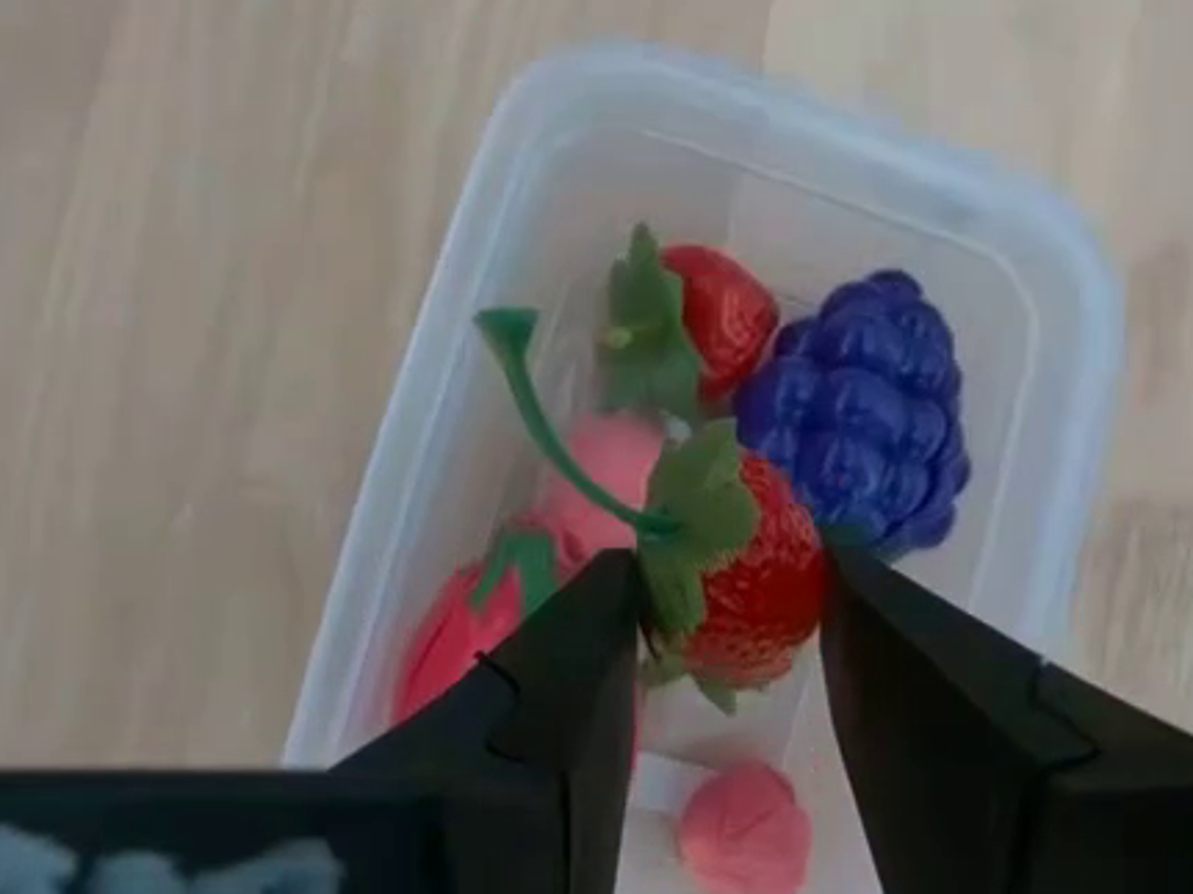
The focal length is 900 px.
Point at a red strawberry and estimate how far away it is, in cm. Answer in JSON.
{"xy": [737, 563], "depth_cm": 9.4}
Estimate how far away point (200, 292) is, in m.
0.19
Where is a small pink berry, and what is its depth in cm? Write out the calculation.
Position in the image: (740, 828)
Edge pixels: (694, 873), (800, 809)
Size in pixels = √((800 - 694)² + (873 - 809)²) = 124 px
Real size ≈ 2.5 cm
Distance = focal length · real size / size in pixels = 900 · 2.5 / 124 = 18.1 cm
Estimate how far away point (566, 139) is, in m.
0.20
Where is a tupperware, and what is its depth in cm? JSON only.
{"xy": [579, 153], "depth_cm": 20.5}
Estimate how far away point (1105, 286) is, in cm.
22.5
